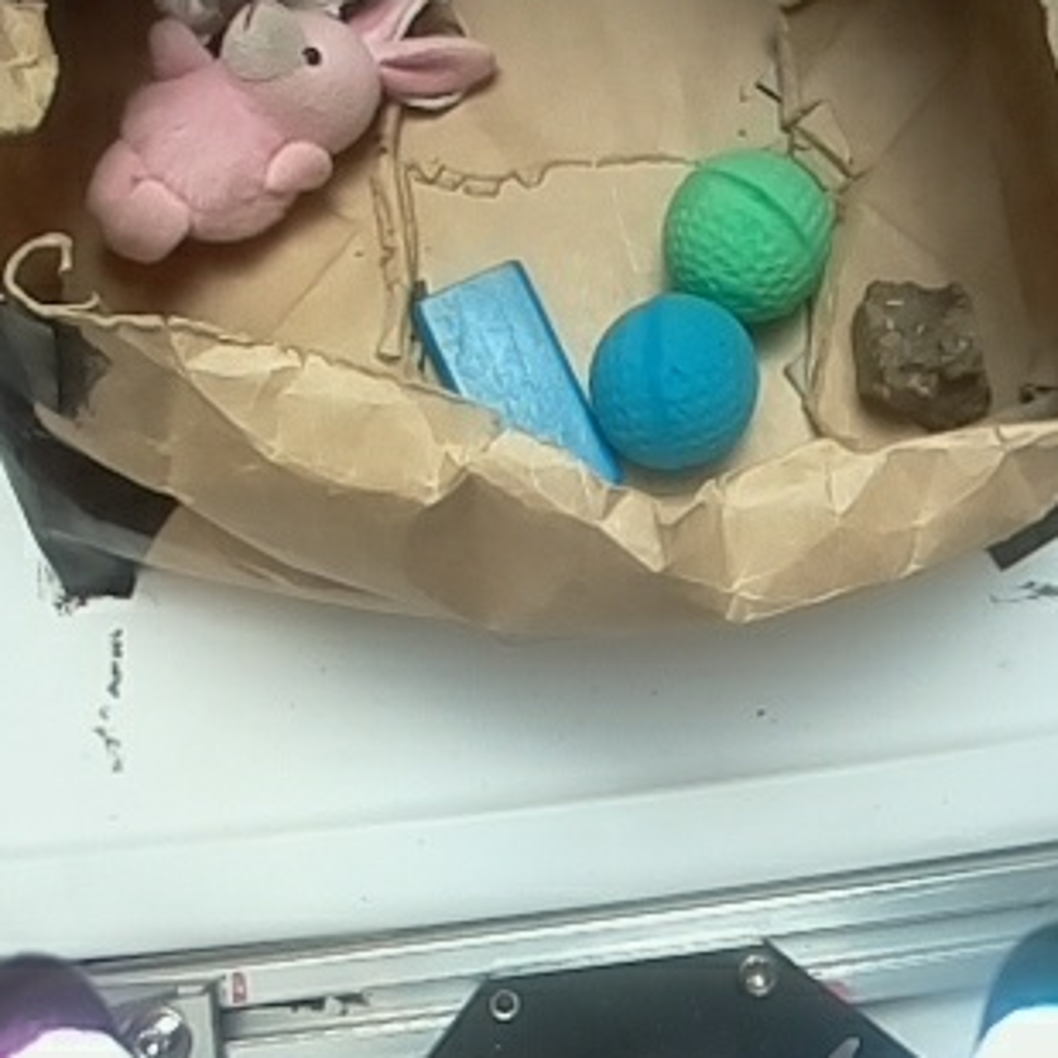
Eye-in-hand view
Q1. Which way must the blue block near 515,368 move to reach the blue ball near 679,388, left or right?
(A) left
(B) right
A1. B

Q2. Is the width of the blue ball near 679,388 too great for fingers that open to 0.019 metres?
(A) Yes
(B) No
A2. A

